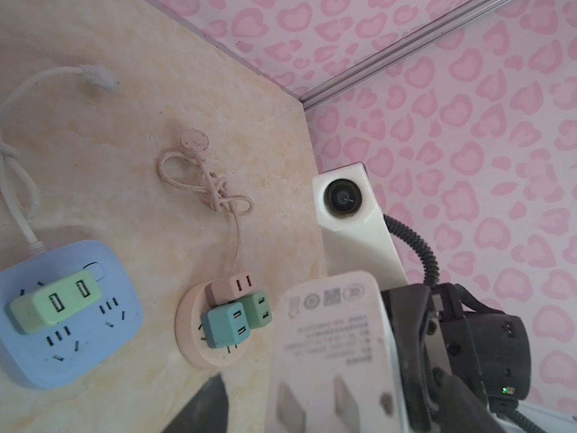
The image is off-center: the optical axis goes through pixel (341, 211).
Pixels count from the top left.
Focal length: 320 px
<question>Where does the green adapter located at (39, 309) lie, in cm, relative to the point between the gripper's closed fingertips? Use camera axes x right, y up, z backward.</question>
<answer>[-19.7, -1.0, -12.0]</answer>
